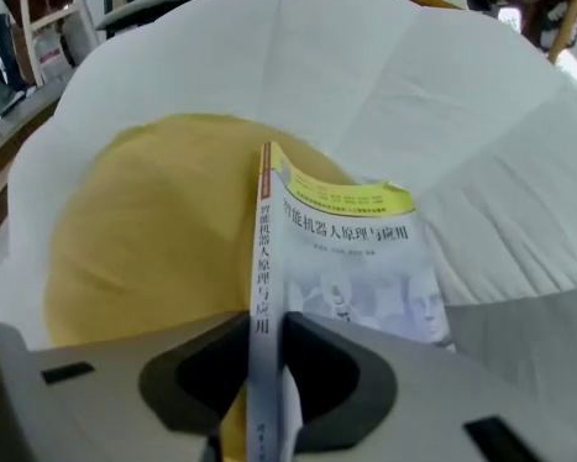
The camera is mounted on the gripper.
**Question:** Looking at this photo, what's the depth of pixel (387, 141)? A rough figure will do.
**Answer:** 22 centimetres.

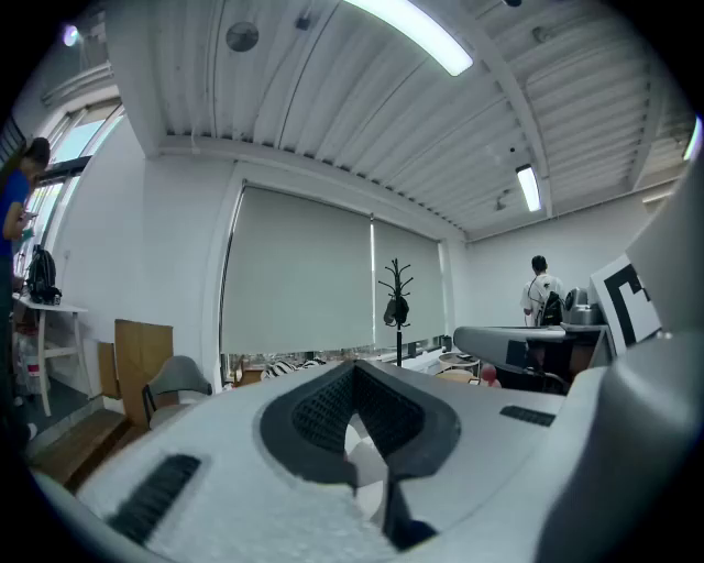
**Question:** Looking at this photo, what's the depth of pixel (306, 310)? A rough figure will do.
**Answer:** 173 centimetres.

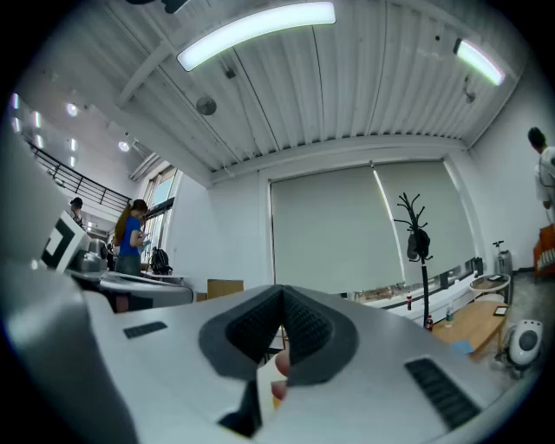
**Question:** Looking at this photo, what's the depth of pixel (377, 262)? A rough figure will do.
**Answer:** 143 centimetres.

